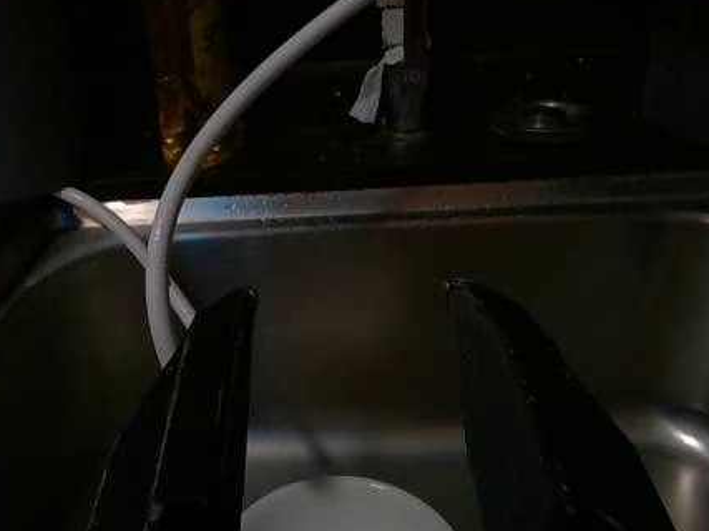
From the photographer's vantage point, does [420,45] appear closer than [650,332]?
Yes

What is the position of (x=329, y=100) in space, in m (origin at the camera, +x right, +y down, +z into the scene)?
(-0.019, -0.131, 0.520)

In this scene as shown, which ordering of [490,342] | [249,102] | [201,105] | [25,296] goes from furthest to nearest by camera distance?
[201,105]
[25,296]
[249,102]
[490,342]

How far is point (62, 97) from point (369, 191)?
0.22 meters

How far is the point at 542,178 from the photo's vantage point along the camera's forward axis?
463 millimetres

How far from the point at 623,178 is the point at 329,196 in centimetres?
19.9

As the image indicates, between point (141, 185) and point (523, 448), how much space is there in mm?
425

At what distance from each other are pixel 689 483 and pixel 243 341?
18.91 inches

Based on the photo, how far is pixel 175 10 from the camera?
0.42 metres

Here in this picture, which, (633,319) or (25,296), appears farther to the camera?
(633,319)

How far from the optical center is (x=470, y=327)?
101 millimetres

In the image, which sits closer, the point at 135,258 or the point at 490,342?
the point at 490,342

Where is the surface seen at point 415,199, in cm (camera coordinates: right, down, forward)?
(4.2, -4.5, 45.9)

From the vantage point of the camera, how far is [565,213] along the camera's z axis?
0.45 meters

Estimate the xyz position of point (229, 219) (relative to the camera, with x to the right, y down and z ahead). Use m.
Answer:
(-0.086, -0.032, 0.456)

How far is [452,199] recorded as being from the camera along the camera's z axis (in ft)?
1.50

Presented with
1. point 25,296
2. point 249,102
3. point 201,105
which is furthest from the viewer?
point 201,105

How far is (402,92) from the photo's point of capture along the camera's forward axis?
44.9 cm

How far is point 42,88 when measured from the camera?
0.41 meters

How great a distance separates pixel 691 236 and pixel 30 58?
17.25 inches

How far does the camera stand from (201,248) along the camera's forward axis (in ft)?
1.49

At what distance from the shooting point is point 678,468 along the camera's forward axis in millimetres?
491

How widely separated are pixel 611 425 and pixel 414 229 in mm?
378
